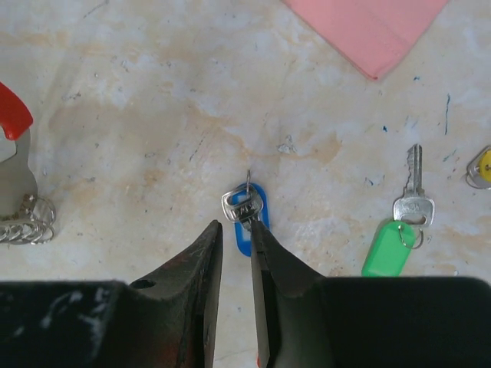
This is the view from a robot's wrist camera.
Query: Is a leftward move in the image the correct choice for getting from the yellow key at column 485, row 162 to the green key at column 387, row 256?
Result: yes
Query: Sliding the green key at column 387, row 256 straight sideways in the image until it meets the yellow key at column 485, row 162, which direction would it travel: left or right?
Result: right
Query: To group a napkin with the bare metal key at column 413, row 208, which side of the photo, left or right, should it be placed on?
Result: right
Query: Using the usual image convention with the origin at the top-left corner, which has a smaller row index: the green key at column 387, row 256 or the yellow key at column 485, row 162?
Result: the yellow key
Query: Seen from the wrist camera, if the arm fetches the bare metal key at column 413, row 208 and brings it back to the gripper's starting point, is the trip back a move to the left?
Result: yes
